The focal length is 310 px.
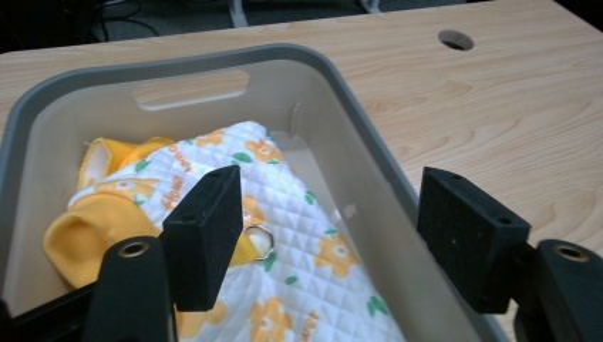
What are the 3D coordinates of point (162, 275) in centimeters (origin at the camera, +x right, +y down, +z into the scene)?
(-2.6, 1.9, 5.7)

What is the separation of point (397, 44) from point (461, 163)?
0.192 m

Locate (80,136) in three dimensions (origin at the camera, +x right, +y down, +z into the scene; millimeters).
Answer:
(-151, -24, 209)

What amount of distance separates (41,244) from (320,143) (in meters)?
0.189

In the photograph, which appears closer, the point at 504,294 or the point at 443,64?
the point at 504,294

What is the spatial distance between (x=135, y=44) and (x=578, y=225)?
478 millimetres

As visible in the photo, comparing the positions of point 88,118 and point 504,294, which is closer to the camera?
point 504,294

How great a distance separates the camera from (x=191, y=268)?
0.228 feet

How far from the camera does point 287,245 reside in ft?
0.659

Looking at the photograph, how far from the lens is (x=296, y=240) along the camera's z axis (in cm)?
20.2

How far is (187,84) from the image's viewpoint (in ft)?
0.968

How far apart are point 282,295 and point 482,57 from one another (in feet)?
1.311

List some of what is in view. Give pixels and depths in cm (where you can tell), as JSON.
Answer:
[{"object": "small metal ring", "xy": [259, 237]}, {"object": "clear grey-rimmed bin", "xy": [215, 60]}, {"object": "quilted white garment", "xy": [299, 242], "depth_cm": 20.1}]

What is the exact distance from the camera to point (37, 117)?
180 mm

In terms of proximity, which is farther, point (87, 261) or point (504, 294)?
point (87, 261)

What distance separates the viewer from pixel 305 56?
0.752ft

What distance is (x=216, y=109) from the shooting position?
24.8 centimetres

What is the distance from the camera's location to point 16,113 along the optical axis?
0.167 meters
